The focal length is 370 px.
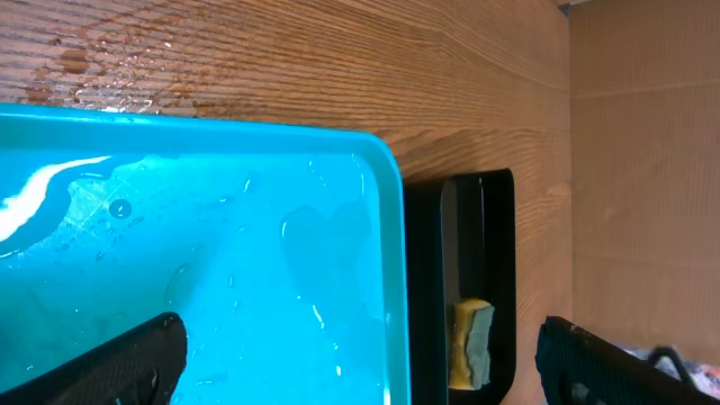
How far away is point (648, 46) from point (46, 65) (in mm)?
971

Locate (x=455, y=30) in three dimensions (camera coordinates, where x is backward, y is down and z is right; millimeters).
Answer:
(-404, -192, 104)

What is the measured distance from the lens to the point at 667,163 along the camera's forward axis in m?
0.747

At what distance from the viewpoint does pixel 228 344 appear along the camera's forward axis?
7.92 inches

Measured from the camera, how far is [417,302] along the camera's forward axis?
0.324m

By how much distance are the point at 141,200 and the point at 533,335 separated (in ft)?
2.198

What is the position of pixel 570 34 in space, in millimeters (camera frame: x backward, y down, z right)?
(-819, -383, 475)

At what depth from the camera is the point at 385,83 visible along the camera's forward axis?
31.0 cm

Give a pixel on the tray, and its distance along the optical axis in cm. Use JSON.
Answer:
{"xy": [225, 248], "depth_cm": 20.0}

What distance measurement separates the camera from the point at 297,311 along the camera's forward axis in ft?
0.782

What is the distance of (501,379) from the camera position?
45.5cm

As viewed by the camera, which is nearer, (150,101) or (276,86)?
(150,101)

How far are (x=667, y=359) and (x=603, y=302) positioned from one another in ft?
1.551

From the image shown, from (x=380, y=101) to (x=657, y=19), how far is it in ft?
2.544

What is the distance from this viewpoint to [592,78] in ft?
2.642

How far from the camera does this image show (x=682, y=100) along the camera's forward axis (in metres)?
0.722

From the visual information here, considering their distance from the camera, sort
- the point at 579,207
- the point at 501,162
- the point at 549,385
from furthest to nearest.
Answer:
the point at 579,207
the point at 501,162
the point at 549,385

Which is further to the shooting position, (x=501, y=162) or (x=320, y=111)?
(x=501, y=162)
